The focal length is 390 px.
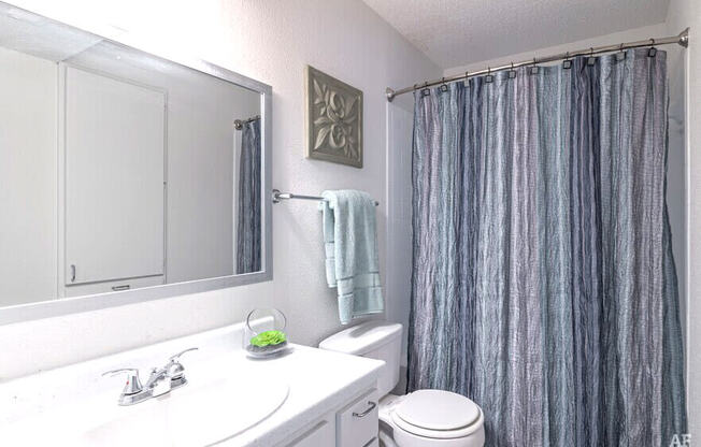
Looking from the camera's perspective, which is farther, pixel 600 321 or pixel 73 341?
pixel 600 321

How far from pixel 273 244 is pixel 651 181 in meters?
1.59

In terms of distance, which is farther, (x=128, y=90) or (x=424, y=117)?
(x=424, y=117)

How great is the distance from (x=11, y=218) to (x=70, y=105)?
296 millimetres

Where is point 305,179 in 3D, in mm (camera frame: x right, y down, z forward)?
(-191, -186, 1673)

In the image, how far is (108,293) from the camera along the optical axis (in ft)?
3.32

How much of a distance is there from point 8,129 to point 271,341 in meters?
0.87

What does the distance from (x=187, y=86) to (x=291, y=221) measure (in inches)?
24.7

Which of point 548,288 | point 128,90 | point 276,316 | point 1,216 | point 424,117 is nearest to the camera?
point 1,216

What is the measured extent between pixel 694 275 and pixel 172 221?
1863 mm

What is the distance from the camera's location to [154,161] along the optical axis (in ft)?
3.71

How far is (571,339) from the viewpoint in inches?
69.0

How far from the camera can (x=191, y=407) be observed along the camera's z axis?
1004 millimetres

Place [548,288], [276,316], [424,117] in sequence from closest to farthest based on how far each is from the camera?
[276,316] → [548,288] → [424,117]

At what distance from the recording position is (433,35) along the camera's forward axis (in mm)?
2377

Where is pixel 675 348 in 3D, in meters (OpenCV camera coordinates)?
(1.34, 0.52, 1.61)

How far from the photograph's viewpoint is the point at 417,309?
2141mm

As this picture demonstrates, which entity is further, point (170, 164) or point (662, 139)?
point (662, 139)

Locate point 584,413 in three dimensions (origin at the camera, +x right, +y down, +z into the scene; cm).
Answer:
(105, 85, 175)

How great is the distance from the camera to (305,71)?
166 centimetres

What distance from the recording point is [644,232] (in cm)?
165

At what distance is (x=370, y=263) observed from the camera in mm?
1813

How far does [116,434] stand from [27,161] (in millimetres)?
635
